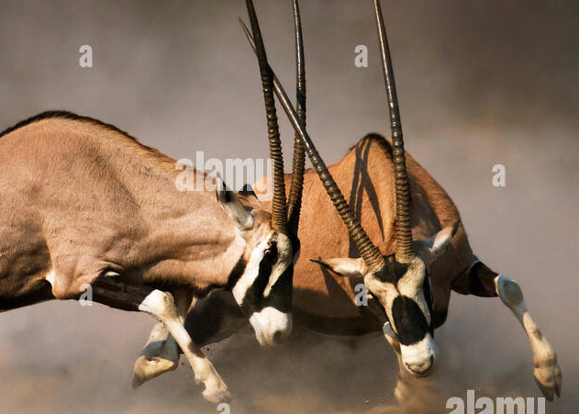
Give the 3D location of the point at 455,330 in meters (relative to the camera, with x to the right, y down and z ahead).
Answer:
(1.53, 1.13, 11.31)

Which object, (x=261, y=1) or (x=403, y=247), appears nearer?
(x=403, y=247)

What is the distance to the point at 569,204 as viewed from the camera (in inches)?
619

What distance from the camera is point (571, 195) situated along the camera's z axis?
52.3 ft

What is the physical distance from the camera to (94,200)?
8565mm

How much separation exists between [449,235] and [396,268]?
1.91ft

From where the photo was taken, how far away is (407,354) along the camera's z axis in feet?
24.7

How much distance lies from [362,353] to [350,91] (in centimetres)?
795

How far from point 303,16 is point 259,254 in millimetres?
10031

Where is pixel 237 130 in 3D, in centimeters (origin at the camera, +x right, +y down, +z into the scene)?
(-72, -105, 1684)

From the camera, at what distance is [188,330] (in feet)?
29.7

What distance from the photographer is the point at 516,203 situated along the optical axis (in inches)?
609

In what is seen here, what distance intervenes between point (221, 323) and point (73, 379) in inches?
89.7

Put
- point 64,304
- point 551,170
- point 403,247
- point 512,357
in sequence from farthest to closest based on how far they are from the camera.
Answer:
point 551,170 > point 64,304 > point 512,357 > point 403,247

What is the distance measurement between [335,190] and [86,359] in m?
4.52

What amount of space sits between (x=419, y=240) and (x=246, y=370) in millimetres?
2385

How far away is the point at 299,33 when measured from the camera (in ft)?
29.9

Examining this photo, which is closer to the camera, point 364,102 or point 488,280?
point 488,280

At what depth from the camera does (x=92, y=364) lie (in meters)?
11.4

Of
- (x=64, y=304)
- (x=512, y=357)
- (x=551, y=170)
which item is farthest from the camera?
(x=551, y=170)

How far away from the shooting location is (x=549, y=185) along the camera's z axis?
1615 centimetres

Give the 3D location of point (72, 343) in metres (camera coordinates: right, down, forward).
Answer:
(-2.23, 1.40, 12.41)

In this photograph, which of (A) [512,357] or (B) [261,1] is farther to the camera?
(B) [261,1]
